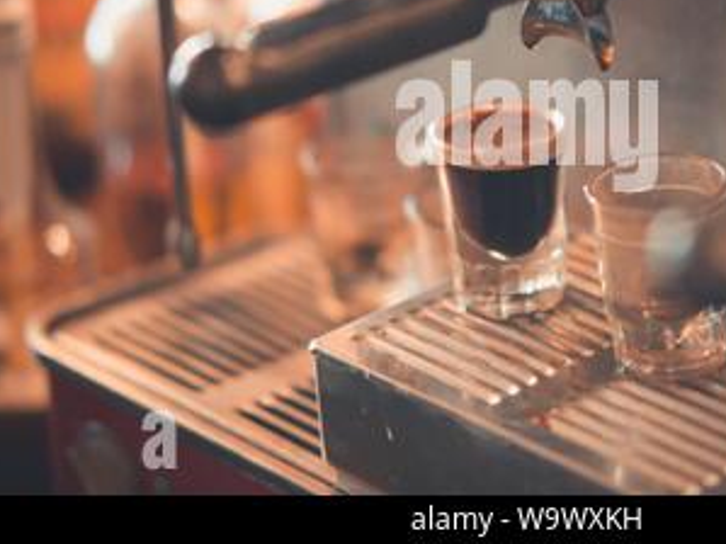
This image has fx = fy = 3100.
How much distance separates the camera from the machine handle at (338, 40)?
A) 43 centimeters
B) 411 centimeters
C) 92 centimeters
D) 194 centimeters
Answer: C) 92 centimeters
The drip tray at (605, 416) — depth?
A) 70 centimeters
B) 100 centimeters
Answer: B) 100 centimeters
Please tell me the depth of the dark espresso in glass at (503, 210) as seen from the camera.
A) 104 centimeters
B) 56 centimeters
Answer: A) 104 centimeters
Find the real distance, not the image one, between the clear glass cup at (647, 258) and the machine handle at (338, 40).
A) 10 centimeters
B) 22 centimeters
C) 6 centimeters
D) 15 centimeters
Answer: D) 15 centimeters
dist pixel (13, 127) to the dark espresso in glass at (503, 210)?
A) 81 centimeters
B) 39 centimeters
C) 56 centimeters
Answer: B) 39 centimeters
